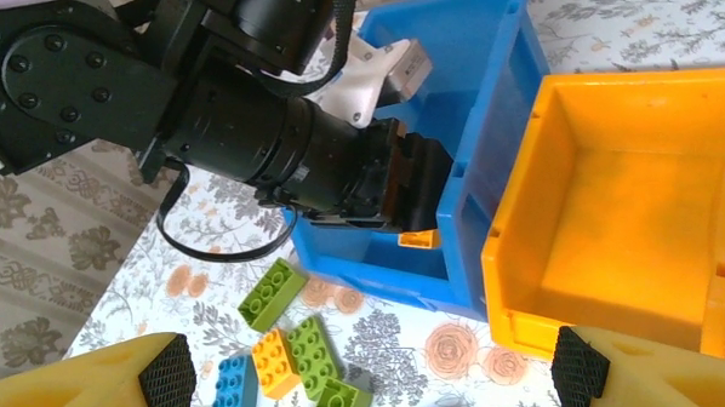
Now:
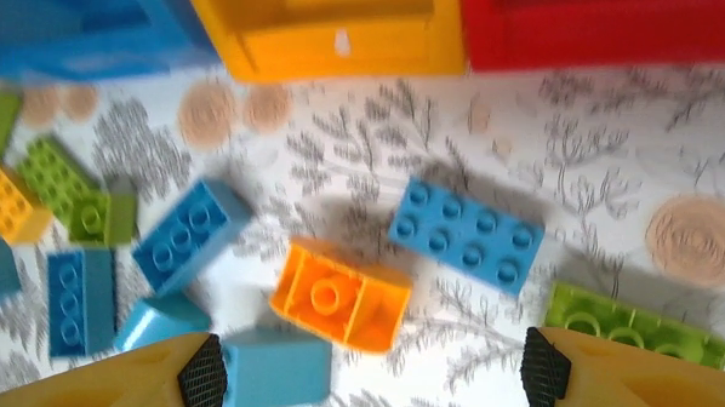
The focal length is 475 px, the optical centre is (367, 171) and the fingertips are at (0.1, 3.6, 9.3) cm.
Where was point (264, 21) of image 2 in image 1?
[526, 302]
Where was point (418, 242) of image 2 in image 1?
out of view
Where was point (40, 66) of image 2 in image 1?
[340, 271]
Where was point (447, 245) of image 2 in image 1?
out of view
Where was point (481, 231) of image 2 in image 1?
out of view
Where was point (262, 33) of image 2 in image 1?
[530, 318]
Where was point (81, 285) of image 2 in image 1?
out of view
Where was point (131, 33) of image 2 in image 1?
[428, 281]
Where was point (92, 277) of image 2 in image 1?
out of view
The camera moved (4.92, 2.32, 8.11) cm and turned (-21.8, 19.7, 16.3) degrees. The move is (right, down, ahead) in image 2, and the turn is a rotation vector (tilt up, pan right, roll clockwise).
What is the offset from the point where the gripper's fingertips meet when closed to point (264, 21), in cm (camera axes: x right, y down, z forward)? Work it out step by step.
Match in image 1: (526, 302)
Lens distortion: small
Without the rotation = (526, 302) rotated by (21.8, -19.7, -16.3) degrees = (359, 93)
Parallax in x = 359 − 264 = 95 px
Pixels from centre = 359 − 367 = -8 px
Depth = (focal length × move right − pixels from centre × move ahead) ÷ parallax = (475 × 4.92 − (-8) × 8.11) ÷ 95 = (2337 − (-64.88)) ÷ 95 = 2401.88 ÷ 95 = 25.3 cm
Right of the camera = (x − centre x) × depth ÷ focal length = (264 − 367) × 25.3 ÷ 475 = -5.5 cm
Down from the camera = (y − centre y) × depth ÷ focal length = (21 − 171) × 25.3 ÷ 475 = -8.0 cm
From the fingertips = (right, down, depth) − fingertips = (-5.5, -8.0, 25.3) − (0.1, 3.6, 9.3) = (-5.6, -11.6, 16.0) cm
Would the fingertips close on that exact spot? no
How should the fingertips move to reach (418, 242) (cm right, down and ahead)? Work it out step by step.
Match in image 1: out of view, so can't triangulate
Depth ≈ 21.5 cm
Right of the camera = (x − centre x) × depth ÷ focal length = (418 − 367) × 21.5 ÷ 475 = 2.3 cm
Down from the camera = (y − centre y) × depth ÷ focal length = (242 − 171) × 21.5 ÷ 475 = 3.2 cm
From the fingertips = (right, down, depth) − fingertips = (2.3, 3.2, 21.5) − (0.1, 3.6, 9.3) = (2.2, -0.4, 12.2) cm
Would the fingertips close on that exact spot? no
